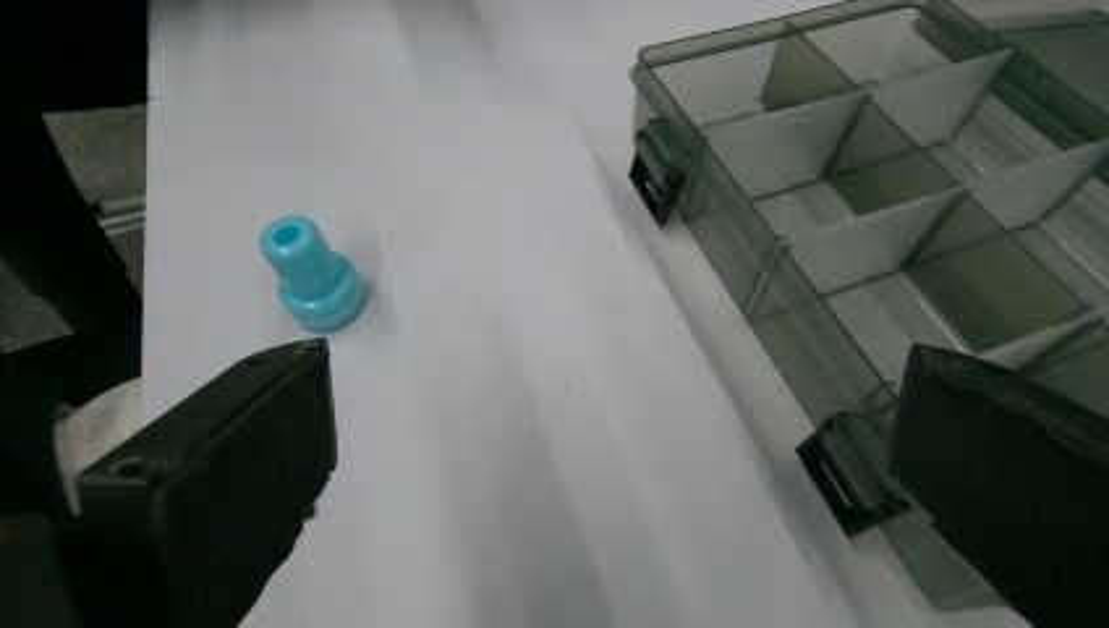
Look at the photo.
Query: Quick check: width of the plug at (309,276) in inches?
Result: I'd say 0.9 inches.
Query: In this picture, how far from the camera is the plug at (309,276) in inches?
Result: The camera is 7.0 inches from the plug at (309,276).
Query: From the image, estimate how long the plug at (309,276) really is. In inches, please.
Result: Estimated 1.6 inches.
